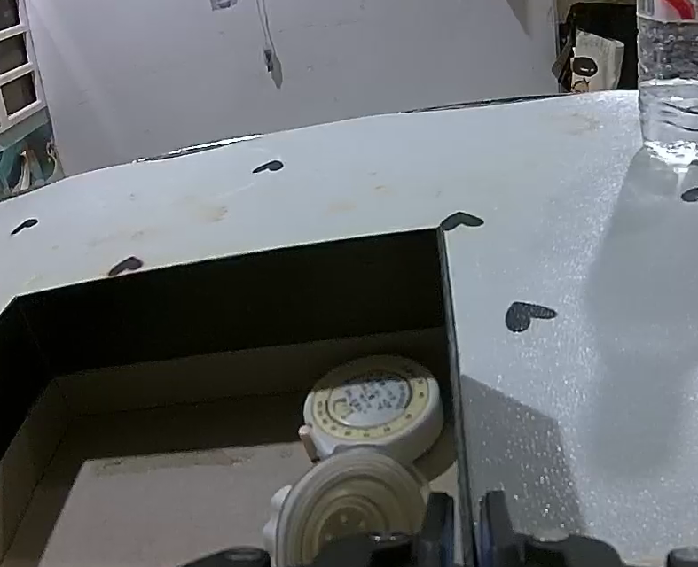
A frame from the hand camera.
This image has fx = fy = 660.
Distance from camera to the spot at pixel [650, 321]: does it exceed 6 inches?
Yes
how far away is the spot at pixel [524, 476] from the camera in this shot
Roughly 8.5 inches
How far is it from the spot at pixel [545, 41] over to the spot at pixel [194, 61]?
Roughly 28.3 inches
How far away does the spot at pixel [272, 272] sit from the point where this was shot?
Roughly 10.2 inches
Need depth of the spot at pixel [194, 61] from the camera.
Roughly 51.6 inches
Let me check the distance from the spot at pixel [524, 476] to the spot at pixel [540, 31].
Roughly 47.3 inches
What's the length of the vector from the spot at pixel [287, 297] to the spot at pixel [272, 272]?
Roughly 0.5 inches
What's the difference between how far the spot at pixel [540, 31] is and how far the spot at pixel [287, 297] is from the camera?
Roughly 37.8 inches
